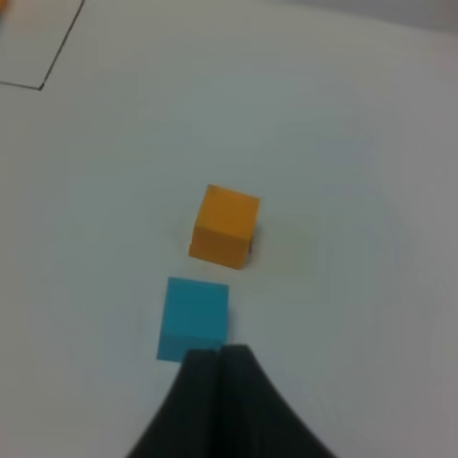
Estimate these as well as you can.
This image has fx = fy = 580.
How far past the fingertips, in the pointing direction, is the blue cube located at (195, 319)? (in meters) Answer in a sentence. Projected onto the approach axis, the distance from the fingertips to the blue cube located at (195, 319) comes to 0.207 m.
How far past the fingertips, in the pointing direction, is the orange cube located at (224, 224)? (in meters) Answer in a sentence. Projected onto the approach axis, the distance from the fingertips to the orange cube located at (224, 224) comes to 0.272 m.
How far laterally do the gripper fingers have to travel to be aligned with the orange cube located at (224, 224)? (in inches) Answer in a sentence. The TCP must translate sideways to align with the orange cube located at (224, 224), by 1.1 in right.
